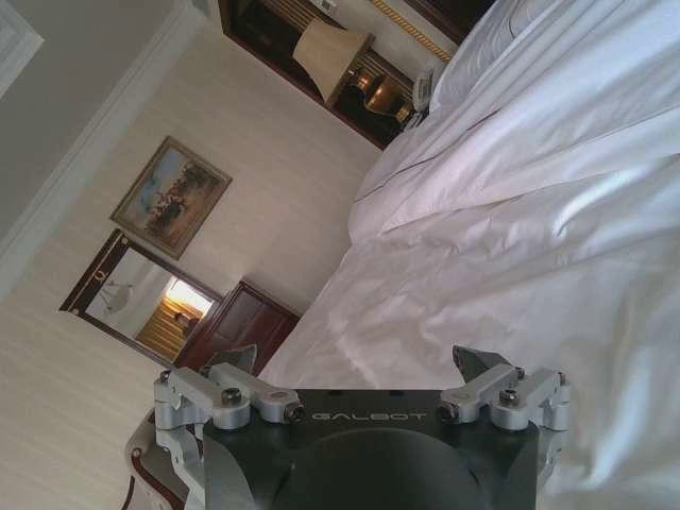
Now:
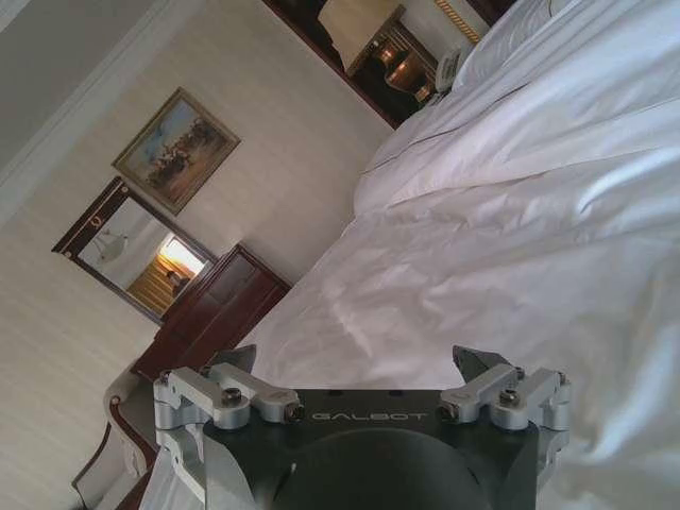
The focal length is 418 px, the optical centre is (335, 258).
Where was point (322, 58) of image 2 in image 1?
[301, 90]
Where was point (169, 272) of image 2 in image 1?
[177, 314]
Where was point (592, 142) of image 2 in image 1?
[559, 167]
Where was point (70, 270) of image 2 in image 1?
[78, 326]
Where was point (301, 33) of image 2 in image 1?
[279, 69]
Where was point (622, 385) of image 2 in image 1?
[608, 409]
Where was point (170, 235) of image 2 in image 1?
[173, 278]
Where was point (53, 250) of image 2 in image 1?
[60, 309]
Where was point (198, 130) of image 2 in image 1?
[190, 174]
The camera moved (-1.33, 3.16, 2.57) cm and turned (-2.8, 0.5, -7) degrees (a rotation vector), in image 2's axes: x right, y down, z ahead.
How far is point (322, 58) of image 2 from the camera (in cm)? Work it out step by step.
Match in image 1: (301, 90)
Lens distortion: small
Without the rotation = (301, 90) rotated by (2.8, -0.5, 7) degrees = (319, 63)
Disparity in y = 63 - 58 = 5 px, too small to triangulate
Depth by eye: about 335.6 cm
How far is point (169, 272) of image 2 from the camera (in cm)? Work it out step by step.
Match in image 1: (177, 314)
Lens distortion: small
Without the rotation = (177, 314) rotated by (2.8, -0.5, 7) degrees = (169, 274)
Disparity in y = 274 - 272 = 2 px, too small to triangulate
Depth by eye: about 329.1 cm
